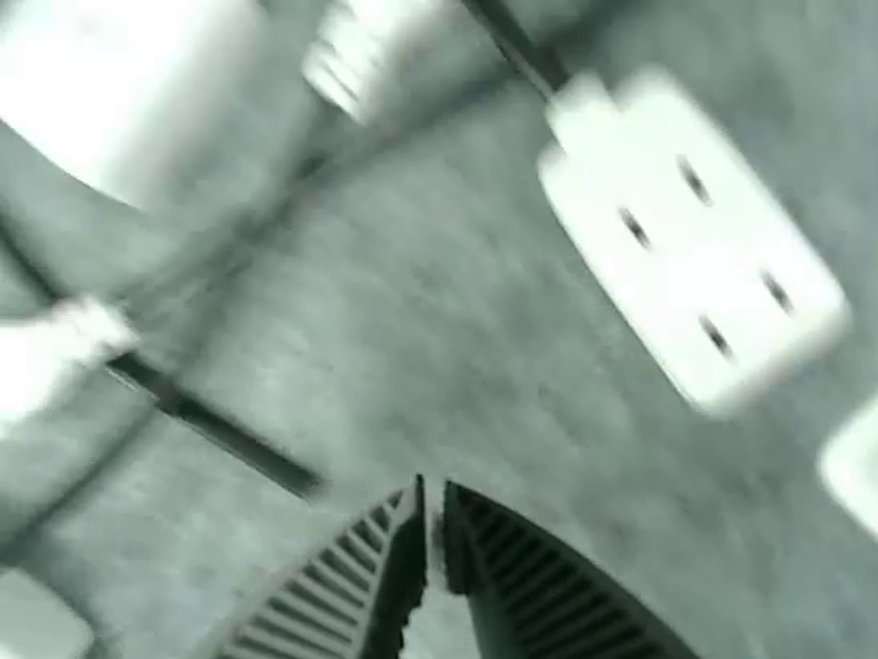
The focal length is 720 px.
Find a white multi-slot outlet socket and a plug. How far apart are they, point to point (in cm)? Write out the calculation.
White multi-slot outlet socket: pixel (689, 241), depth ~ 11.8 cm
Plug: pixel (366, 53), depth ~ 13.5 cm
Difference in the image plane ~ 6.7 cm
Depth difference = 13.5 - 11.8 = 1.7 cm
Total distance = sqrt(difference in the image plane**2 + depth difference**2) = sqrt(6.7**2 + 1.7**2) = 6.9 cm
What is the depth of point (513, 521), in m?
0.12
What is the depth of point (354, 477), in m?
0.15
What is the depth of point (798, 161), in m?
0.13
